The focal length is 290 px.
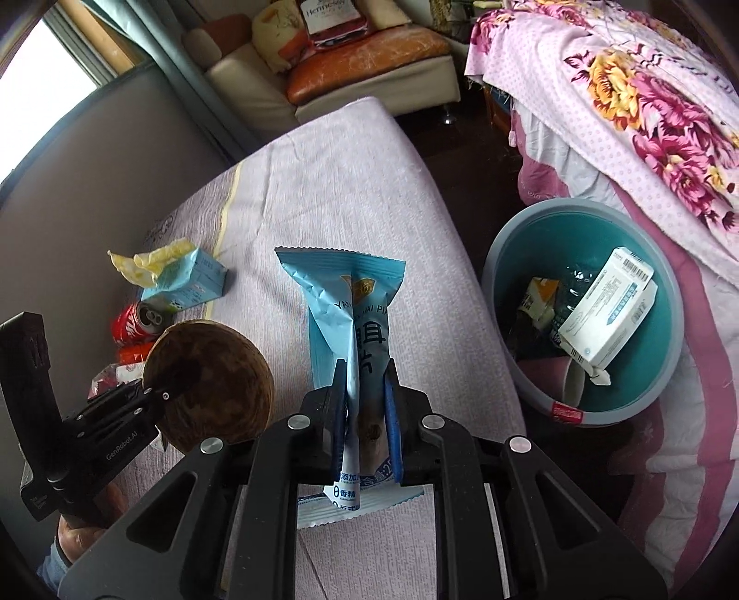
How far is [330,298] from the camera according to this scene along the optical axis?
113 millimetres

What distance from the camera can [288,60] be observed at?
0.926 m

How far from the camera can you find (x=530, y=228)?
0.265 metres

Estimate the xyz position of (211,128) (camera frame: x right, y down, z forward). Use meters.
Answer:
(-0.587, -0.649, 0.827)

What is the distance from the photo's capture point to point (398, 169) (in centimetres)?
26.9

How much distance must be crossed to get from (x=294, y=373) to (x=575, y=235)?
0.339 metres

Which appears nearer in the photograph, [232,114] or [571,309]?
[571,309]

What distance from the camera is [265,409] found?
7.23 inches

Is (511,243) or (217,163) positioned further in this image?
(217,163)

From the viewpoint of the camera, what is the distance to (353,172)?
0.294 m

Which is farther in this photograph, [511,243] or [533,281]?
[533,281]

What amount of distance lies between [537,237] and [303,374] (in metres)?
0.283

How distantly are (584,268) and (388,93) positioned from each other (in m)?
0.938

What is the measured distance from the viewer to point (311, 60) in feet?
2.954

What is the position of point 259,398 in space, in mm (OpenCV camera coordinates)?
(-77, 74, 189)

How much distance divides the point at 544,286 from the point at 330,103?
3.146 ft

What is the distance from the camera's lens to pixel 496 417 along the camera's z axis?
0.147 m
